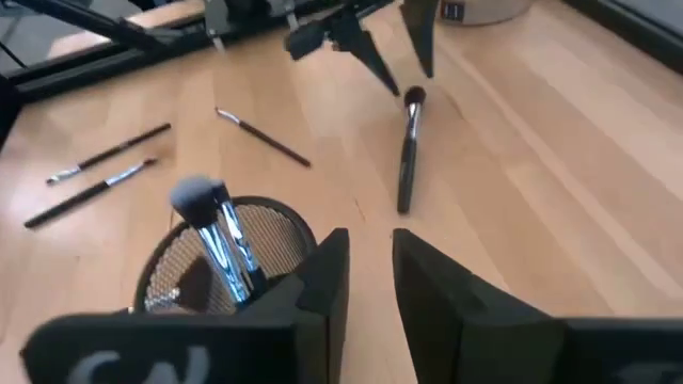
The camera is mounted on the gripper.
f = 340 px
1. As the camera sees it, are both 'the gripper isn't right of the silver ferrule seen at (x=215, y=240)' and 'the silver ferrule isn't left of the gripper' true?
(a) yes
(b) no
(b)
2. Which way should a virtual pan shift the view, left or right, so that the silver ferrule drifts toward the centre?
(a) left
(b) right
(a)
